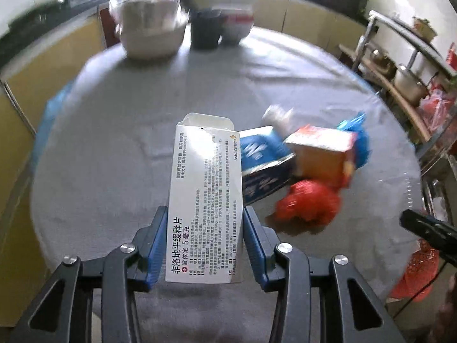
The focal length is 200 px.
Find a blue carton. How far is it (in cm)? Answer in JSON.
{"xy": [268, 164], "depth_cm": 19.9}
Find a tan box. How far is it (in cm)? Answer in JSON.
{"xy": [325, 155], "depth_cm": 18.0}
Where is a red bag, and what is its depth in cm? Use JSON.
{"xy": [309, 200], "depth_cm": 17.7}
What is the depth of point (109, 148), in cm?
25.7
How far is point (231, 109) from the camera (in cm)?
31.0
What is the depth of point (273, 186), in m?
0.217
